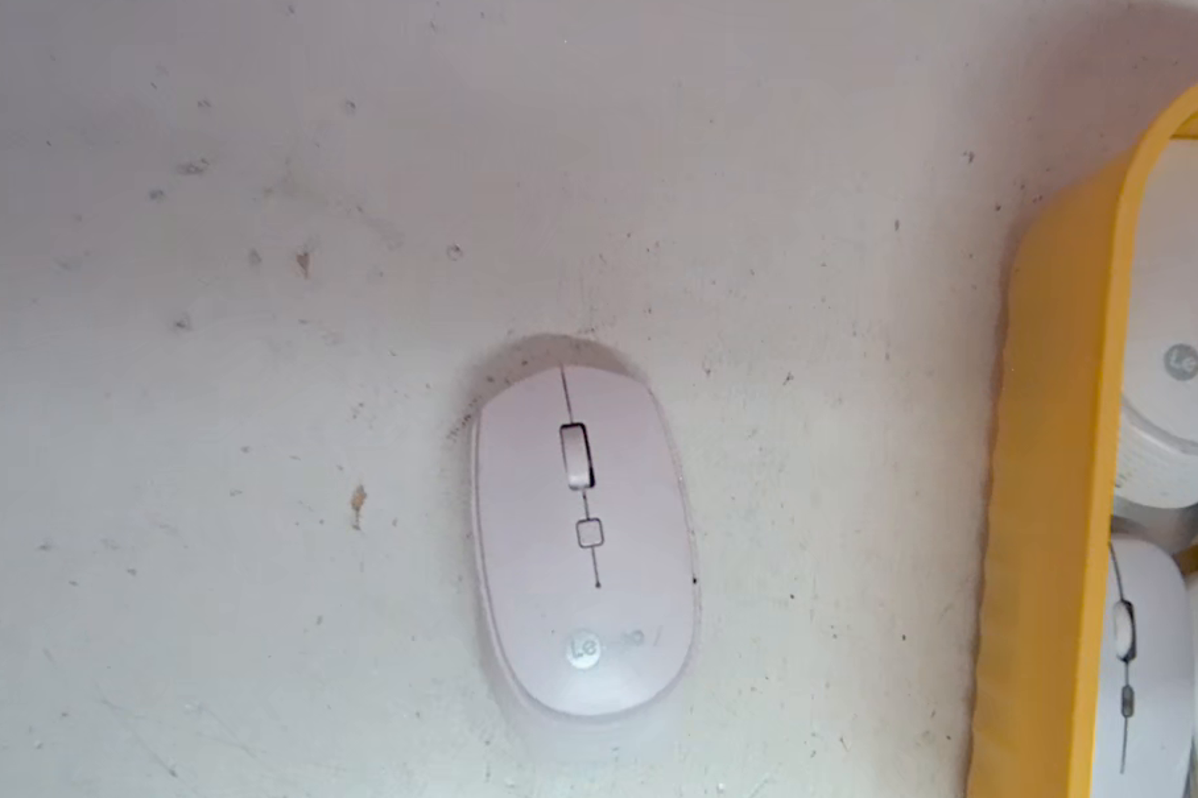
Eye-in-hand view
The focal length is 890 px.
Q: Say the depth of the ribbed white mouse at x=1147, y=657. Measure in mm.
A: About 254 mm.
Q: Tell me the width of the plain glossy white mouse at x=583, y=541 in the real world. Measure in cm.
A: About 5.5 cm.
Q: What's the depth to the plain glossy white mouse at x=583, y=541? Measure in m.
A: About 0.225 m.
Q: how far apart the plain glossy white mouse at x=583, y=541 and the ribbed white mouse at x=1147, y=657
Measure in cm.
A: About 16.5 cm.
